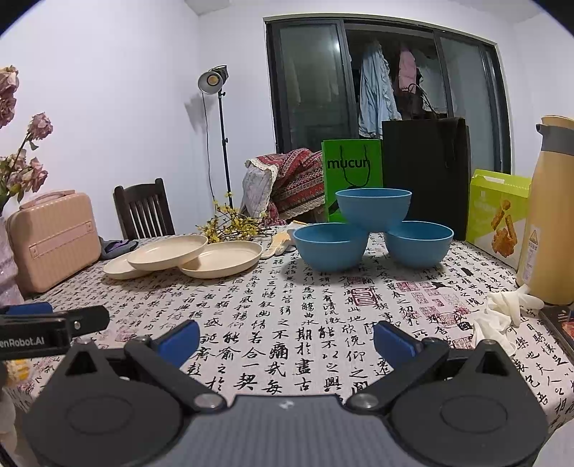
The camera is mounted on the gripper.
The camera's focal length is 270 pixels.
Work out whether the surface at <244, 259> or the surface at <90, 107> is the more distant one.
=> the surface at <90, 107>
Work out how far the surface at <148, 93> is from the camera's viewpoint.
=> 121.3 cm
Please tell me the depth of the surface at <515, 267> as seen from the camera.
=> 42.6 cm
If you measured from the camera, would the surface at <66, 172> or the surface at <448, 197> be closer?
=> the surface at <448, 197>
